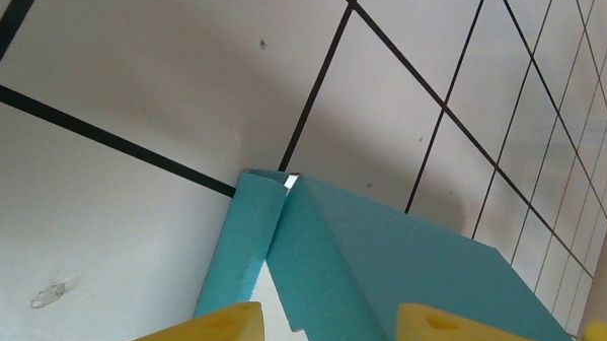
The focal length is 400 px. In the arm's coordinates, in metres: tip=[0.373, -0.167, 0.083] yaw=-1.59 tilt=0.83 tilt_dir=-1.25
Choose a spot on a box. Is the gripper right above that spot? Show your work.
Box: at (405, 275)
Spot straight below the gripper: (182, 240)
Gap right in the picture ≈ 0.048 m
Gap up in the picture ≈ -0.009 m
Picture right, in the arm's axes = (cos(yaw), sin(yaw)) = (cos(-1.59), sin(-1.59)) = (-0.019, -1.000)
Picture up, in the arm's axes = (-sin(yaw), cos(yaw)) = (1.000, -0.019)
Move = gap right × picture right + gap up × picture up = 0.048 × (-0.019, -1.000) + (-0.009) × (1.000, -0.019) = (-0.010, -0.048) m
Goal = tip + move = (0.373, -0.167) + (-0.010, -0.048) = (0.363, -0.215) m
Distance to move = √((-0.010)² + (-0.048)²) = 0.049 m
Lined up (within 0.02 m)? 0.049 ≥ 0.02, so no
